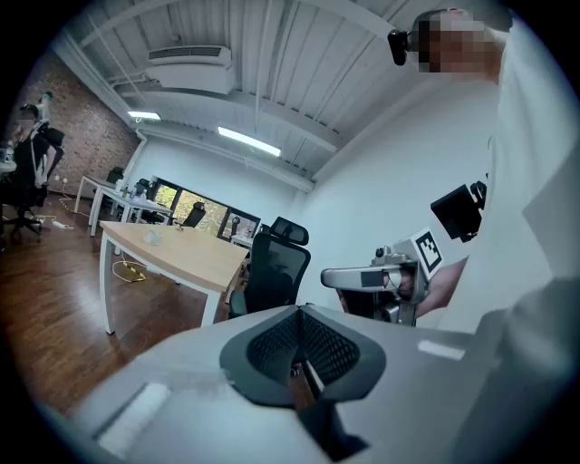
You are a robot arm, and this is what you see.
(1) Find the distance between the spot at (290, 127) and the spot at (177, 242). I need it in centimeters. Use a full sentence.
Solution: The vector from the spot at (290, 127) to the spot at (177, 242) has a length of 206.5 cm.
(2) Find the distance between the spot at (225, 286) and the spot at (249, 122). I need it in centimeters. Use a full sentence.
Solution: The vector from the spot at (225, 286) to the spot at (249, 122) has a length of 296.5 cm.
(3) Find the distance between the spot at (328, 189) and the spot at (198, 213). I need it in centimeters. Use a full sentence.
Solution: The vector from the spot at (328, 189) to the spot at (198, 213) has a length of 225.8 cm.
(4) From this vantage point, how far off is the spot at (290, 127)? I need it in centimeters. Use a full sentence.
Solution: The z-distance from the camera to the spot at (290, 127) is 172.7 cm.
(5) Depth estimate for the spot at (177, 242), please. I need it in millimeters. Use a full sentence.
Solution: Measured from the camera, the spot at (177, 242) is 722 mm away.
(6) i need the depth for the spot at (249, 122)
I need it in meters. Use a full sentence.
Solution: In camera coordinates, the spot at (249, 122) has a depth of 2.139 m.
